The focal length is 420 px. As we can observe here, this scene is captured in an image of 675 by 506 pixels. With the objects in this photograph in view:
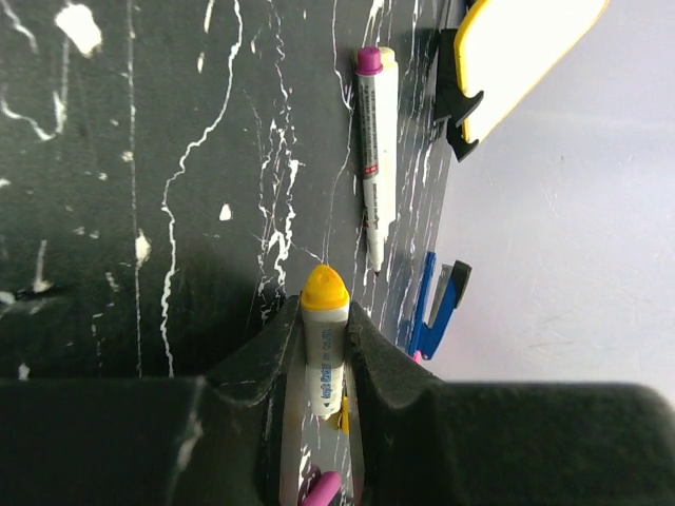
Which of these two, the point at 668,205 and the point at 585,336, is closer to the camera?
the point at 668,205

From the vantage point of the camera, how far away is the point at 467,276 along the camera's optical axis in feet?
1.88

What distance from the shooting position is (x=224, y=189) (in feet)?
0.32

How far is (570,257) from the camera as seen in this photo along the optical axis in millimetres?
616

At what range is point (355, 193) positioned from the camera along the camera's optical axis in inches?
7.77

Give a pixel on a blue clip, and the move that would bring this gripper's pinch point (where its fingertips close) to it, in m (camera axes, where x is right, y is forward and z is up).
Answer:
[438, 310], offset (0.154, 0.431, -0.058)

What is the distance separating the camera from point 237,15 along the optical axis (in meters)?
0.09

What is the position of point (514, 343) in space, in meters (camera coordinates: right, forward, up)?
(0.303, 0.676, -0.143)

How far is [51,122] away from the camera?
0.185 ft

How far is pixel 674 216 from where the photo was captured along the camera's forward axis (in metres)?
0.56

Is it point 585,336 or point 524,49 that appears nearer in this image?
point 524,49

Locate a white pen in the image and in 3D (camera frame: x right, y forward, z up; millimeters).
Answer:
(325,359), at (-1, 122, -31)

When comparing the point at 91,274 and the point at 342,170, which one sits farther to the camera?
the point at 342,170

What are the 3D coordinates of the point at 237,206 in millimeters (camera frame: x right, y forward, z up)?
(-23, 105, 13)

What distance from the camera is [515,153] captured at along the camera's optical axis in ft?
2.01

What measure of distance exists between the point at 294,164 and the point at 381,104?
0.06 metres

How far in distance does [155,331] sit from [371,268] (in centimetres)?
18.7

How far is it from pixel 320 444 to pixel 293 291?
120 millimetres
